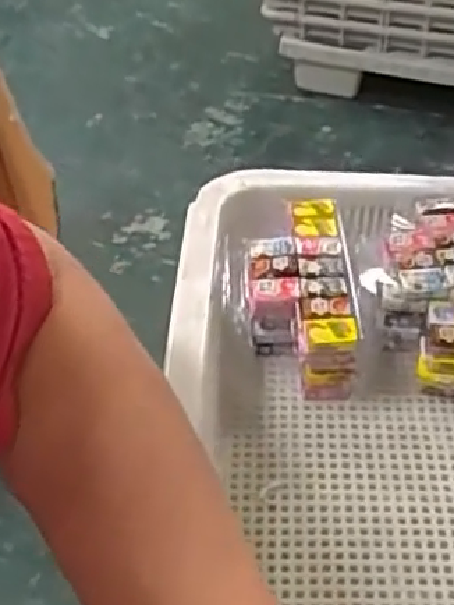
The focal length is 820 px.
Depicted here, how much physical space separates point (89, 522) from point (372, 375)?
222 mm

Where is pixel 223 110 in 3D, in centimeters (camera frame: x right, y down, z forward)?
(-0.7, -47.2, 201.6)

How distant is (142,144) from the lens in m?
1.949

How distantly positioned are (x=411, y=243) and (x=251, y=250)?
94 mm

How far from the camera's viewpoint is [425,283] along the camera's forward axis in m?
0.446

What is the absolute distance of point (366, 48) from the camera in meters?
1.927

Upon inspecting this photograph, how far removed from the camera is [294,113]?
207.4 centimetres

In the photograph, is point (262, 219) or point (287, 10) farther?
point (287, 10)

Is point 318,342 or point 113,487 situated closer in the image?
point 113,487

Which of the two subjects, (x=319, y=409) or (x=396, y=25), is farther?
(x=396, y=25)

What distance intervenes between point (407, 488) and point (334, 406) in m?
0.061

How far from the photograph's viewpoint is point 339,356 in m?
0.421

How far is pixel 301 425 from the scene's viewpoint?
434 millimetres

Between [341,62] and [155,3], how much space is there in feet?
2.212

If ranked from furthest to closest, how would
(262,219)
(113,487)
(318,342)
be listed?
(262,219) > (318,342) > (113,487)

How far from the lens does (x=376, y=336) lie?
0.467 meters

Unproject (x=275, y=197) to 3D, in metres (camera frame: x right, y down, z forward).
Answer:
(0.030, -0.066, 0.508)

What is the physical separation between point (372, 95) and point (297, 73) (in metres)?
0.194

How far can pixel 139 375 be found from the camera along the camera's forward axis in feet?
1.051

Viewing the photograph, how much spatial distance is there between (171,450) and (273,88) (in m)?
1.863

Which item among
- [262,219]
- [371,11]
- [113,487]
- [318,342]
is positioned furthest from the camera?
[371,11]

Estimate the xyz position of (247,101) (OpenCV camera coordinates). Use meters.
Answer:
(0.053, -0.513, 2.083)

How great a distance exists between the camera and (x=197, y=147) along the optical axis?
201.4cm
